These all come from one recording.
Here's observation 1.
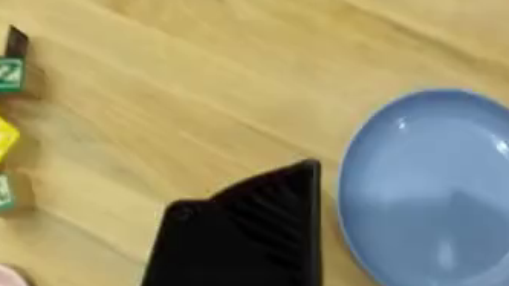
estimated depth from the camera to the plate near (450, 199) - 0.444 m
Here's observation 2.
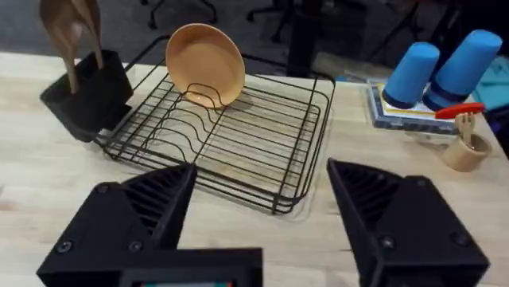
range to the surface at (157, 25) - 2.382 m
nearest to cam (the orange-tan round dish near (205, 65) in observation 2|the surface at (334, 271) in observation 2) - the surface at (334, 271) in observation 2
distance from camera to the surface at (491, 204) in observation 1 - 0.438 m
